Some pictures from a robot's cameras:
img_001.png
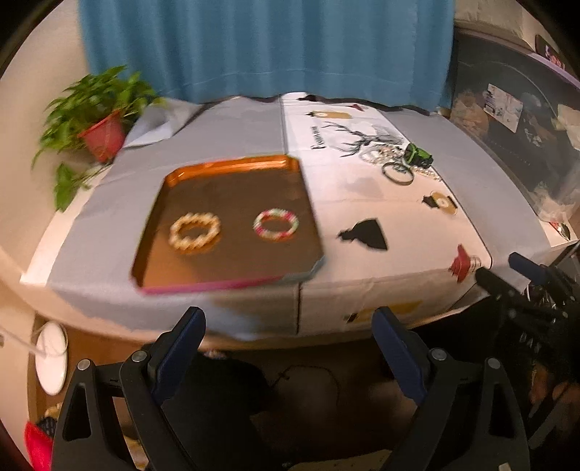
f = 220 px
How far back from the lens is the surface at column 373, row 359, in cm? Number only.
63.3
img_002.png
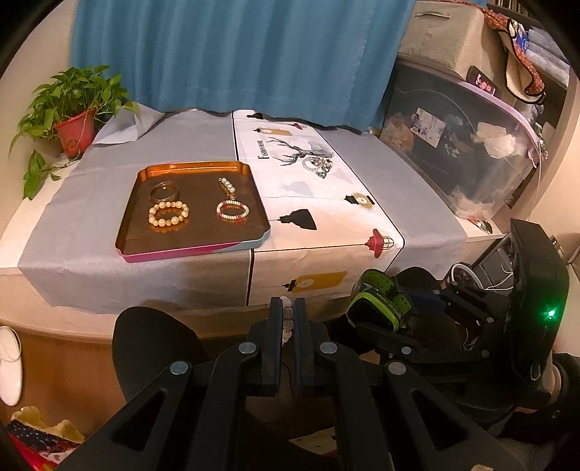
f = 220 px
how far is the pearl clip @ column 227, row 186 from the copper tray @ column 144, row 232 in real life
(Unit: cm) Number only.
18.4
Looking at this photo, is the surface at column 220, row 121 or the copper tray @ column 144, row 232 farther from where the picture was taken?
surface at column 220, row 121
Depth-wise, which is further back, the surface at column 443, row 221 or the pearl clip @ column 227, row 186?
surface at column 443, row 221
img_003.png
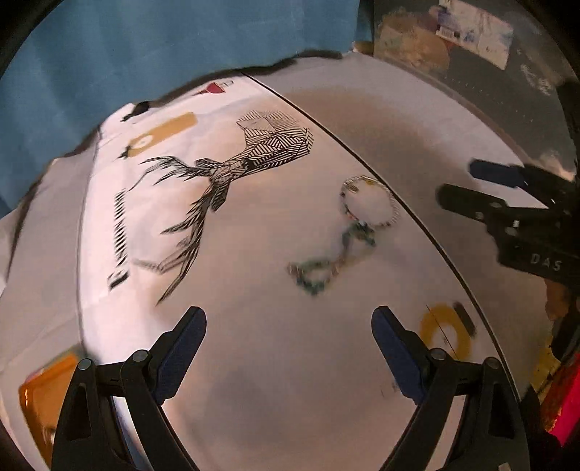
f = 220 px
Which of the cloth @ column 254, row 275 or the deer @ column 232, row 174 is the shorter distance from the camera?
cloth
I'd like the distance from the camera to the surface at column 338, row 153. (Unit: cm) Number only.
20.9
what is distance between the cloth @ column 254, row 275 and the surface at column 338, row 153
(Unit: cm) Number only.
14.8
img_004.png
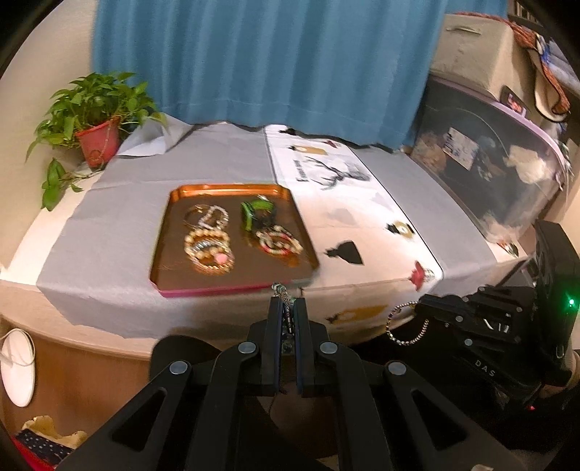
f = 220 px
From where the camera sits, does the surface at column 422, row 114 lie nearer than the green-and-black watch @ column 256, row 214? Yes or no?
no
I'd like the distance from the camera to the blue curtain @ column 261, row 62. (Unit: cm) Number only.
53.8
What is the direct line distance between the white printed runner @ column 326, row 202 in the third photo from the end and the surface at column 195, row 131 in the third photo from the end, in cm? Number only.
48.6
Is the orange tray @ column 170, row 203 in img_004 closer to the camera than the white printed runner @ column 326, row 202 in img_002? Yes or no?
yes
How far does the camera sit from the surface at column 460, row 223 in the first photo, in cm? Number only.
29.8
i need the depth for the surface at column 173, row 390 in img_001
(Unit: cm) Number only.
6.8
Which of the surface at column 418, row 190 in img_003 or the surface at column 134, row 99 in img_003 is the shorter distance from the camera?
surface at column 418, row 190 in img_003
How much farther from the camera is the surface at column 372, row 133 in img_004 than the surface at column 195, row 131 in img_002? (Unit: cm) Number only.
14.2
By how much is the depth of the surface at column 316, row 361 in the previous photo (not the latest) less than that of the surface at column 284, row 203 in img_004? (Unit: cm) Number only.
33.1
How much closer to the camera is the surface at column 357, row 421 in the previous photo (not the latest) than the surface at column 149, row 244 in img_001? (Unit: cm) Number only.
18.1
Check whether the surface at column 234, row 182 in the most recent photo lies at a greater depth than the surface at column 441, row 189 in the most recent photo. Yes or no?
no
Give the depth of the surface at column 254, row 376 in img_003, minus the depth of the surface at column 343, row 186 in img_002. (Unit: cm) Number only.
-40.3
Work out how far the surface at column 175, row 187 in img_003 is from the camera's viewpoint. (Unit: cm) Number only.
19.8
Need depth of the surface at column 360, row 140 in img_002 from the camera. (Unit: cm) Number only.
83.3
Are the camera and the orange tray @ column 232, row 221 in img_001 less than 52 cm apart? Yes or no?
yes
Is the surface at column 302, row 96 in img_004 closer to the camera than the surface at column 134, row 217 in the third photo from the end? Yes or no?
no
